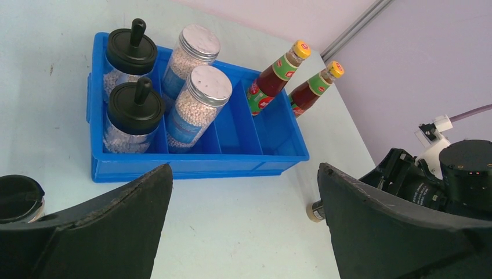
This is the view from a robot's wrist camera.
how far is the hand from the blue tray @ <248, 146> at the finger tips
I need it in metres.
0.316m
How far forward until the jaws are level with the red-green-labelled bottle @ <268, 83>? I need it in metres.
0.292m
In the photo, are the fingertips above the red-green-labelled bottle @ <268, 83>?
no
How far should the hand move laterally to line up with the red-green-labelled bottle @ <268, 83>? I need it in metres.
0.042m right
